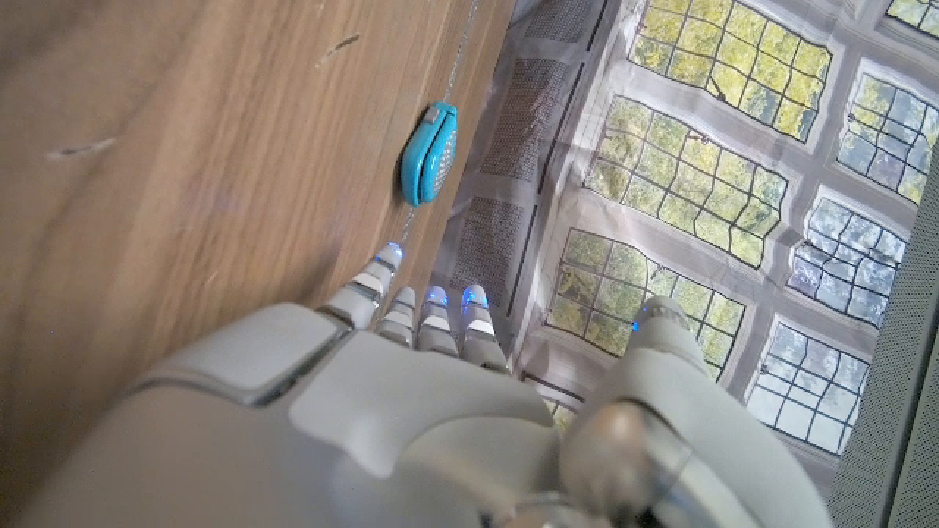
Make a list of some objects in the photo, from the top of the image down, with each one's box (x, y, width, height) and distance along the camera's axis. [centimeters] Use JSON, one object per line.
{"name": "leaded glass window", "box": [629, 0, 203, 142], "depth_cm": 56.5}
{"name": "grey perforated panel", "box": [481, 59, 85, 123], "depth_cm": 57.5}
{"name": "leaded glass window", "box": [585, 97, 203, 170], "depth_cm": 54.3}
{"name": "teal computer mouse", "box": [401, 101, 57, 106], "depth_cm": 26.1}
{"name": "grey perforated panel", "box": [450, 197, 74, 110], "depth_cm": 58.2}
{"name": "leaded glass window", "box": [788, 198, 117, 129], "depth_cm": 59.3}
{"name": "leaded glass window", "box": [547, 229, 197, 149], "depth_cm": 52.9}
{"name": "leaded glass window", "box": [747, 323, 122, 132], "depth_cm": 57.9}

